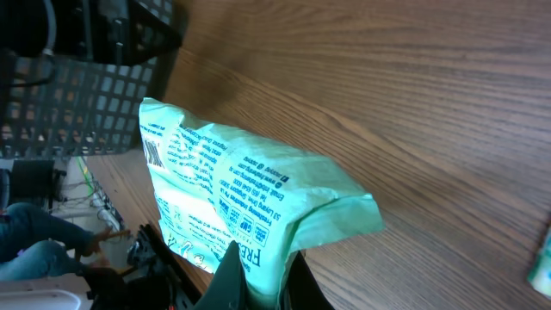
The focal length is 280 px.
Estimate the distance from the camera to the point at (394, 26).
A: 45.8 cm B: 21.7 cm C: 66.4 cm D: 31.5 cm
D
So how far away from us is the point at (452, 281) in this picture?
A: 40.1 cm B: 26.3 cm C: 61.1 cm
B
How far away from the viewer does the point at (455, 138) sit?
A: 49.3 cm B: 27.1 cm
B
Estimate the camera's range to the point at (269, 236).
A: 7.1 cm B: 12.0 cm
A
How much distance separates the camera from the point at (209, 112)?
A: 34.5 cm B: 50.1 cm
B
